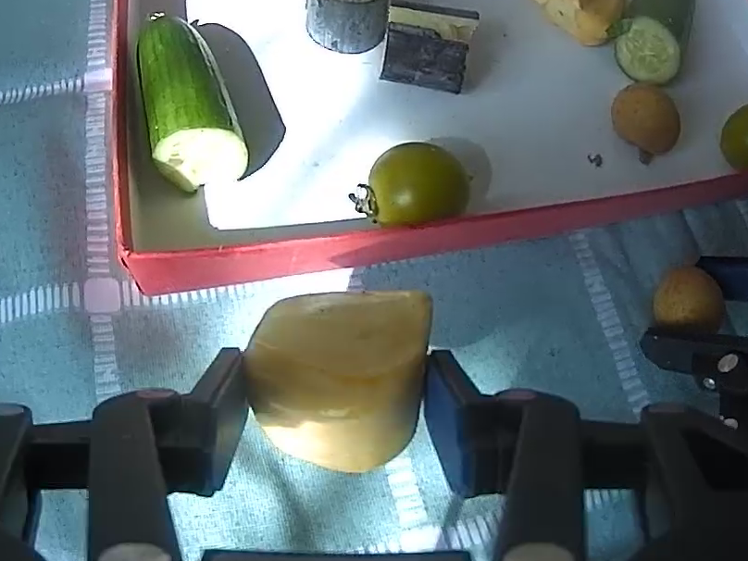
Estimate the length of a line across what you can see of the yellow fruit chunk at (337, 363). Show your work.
True size ≈ 3.9 cm
Edge pixels: (337, 292), (337, 471)
Apparent size = 471 − 292 = 179 px
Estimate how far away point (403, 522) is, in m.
0.200
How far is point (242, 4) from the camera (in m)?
0.311
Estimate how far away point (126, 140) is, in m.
0.246
